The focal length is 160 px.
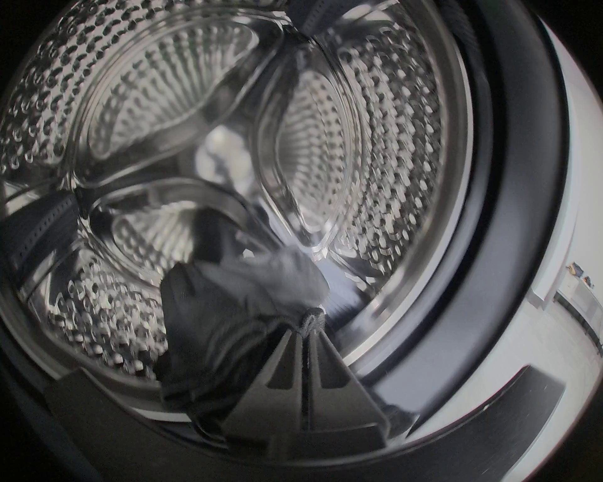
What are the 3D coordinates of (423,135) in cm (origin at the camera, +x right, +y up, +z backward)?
(17.4, 14.9, -17.2)

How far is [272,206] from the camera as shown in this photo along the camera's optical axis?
0.256 m

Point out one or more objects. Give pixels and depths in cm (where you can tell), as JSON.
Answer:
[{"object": "drum", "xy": [390, 158], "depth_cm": 23.7}, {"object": "dark garment", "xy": [220, 313]}]

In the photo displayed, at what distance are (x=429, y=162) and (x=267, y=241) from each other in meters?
0.281

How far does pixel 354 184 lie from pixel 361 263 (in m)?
0.159

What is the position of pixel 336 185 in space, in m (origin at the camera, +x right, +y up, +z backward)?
(0.072, 0.111, -0.322)

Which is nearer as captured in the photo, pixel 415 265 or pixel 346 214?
pixel 415 265

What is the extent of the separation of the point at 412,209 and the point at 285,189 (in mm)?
203

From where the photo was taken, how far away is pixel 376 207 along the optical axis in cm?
28.0

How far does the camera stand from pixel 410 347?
0.320 ft

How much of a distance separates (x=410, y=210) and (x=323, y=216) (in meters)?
0.166

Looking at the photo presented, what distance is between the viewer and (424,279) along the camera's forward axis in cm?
11.2

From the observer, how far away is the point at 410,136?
0.192 metres

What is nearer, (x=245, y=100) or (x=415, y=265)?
(x=415, y=265)

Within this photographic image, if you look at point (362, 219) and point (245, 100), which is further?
point (362, 219)

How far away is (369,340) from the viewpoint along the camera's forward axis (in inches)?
4.55

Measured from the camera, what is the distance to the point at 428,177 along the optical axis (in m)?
0.187

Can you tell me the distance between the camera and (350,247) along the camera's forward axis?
316mm
